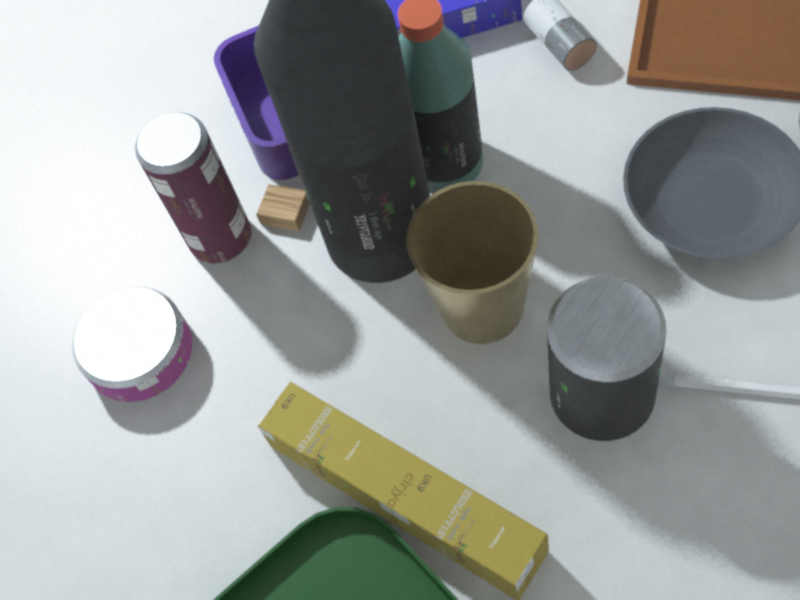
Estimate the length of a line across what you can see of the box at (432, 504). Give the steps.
True size ≈ 21.2 cm
Opposite edges: (272, 405), (537, 570)
Size in pixels = sqrt((537 - 272)^2 + (570 - 405)^2) = 312 px
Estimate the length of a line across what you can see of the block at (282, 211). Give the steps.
True size ≈ 3.2 cm
Opposite edges: (279, 227), (287, 188)
Size in pixels = sqrt((287 - 279)^2 + (227 - 188)^2) = 40 px
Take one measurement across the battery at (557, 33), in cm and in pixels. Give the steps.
True size ≈ 3.2 cm
Opposite edges: (545, 45), (574, 18)
Size in pixels = sqrt((574 - 545)^2 + (45 - 18)^2) = 40 px
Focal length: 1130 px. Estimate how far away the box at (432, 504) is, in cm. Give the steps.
Distance = focal length * true size / size in pixels = 1130 * 21.2 / 312 = 76.8 cm
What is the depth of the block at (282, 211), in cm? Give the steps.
Distance = focal length * true size / size in pixels = 1130 * 3.2 / 40 = 90.4 cm
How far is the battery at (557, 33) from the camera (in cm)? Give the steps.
Distance = focal length * true size / size in pixels = 1130 * 3.2 / 40 = 90.4 cm
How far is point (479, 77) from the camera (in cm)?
95.3
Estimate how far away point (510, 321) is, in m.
0.812
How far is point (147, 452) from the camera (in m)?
0.830
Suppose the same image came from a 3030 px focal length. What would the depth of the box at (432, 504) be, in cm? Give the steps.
Distance = focal length * true size / size in pixels = 3030 * 21.2 / 312 = 205.9 cm
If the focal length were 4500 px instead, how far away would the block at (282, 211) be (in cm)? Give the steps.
Distance = focal length * true size / size in pixels = 4500 * 3.2 / 40 = 360.0 cm
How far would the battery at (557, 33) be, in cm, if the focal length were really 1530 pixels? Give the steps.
Distance = focal length * true size / size in pixels = 1530 * 3.2 / 40 = 122.4 cm
